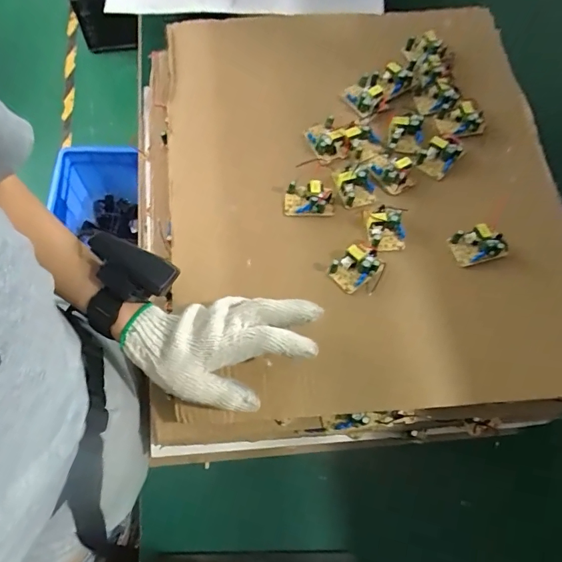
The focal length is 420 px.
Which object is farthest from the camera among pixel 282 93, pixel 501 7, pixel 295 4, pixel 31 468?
pixel 501 7

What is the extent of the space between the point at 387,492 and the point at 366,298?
0.962 feet

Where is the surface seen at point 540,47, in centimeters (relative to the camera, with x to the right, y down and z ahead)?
(46.4, -41.1, 92.2)

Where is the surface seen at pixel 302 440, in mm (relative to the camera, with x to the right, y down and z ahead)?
(19, 164, 410)

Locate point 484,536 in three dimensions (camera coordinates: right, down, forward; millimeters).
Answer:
(249, 321, 511)

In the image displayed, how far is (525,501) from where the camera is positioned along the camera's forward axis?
0.502 meters

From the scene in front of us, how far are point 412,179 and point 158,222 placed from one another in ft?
0.907

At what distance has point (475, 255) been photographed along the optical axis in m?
0.450

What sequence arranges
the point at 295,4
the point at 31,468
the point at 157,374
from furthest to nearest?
the point at 295,4
the point at 157,374
the point at 31,468

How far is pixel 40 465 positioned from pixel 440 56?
616 millimetres

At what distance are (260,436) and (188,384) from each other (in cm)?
11.4

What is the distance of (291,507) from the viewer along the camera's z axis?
53.8 cm

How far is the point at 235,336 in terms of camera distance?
0.328m

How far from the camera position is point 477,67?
0.596 m

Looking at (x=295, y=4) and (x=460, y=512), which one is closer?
(x=460, y=512)

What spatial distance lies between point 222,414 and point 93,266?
0.168 meters

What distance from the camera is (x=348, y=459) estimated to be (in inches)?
21.86

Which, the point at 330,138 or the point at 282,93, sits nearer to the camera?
the point at 330,138

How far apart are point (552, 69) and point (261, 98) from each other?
0.697m

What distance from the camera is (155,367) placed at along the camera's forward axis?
1.068ft

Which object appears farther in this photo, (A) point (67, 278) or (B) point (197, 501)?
(B) point (197, 501)

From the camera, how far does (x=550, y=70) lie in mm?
993

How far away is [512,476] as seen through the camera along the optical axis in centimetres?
51.0
